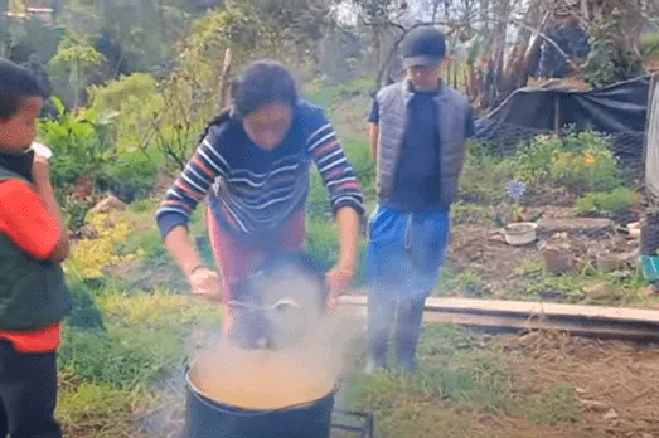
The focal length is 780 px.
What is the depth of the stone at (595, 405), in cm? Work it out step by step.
Edges: (580, 402), (609, 409)
True size ≈ 15.7 cm
Apparent size = √((609 − 580)² + (409 − 402)²) = 30 px
Depth = focal length × true size ÷ apparent size = 780 × 15.7 ÷ 30 = 408.2 cm
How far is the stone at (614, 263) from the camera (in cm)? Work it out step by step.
Edges: (595, 261), (633, 259)
True size ≈ 30.6 cm
Apparent size = √((633 − 595)² + (261 − 259)²) = 38 px
Depth = focal length × true size ÷ apparent size = 780 × 30.6 ÷ 38 = 628.1 cm
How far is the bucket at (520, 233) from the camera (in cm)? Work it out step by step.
Edges: (503, 233), (536, 233)
True size ≈ 31.1 cm
Apparent size = 536 − 503 = 33 px
Depth = focal length × true size ÷ apparent size = 780 × 31.1 ÷ 33 = 735.1 cm
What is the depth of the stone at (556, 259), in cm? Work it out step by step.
Edges: (543, 261), (574, 261)
True size ≈ 25.2 cm
Apparent size = 574 − 543 = 31 px
Depth = focal length × true size ÷ apparent size = 780 × 25.2 ÷ 31 = 634.1 cm
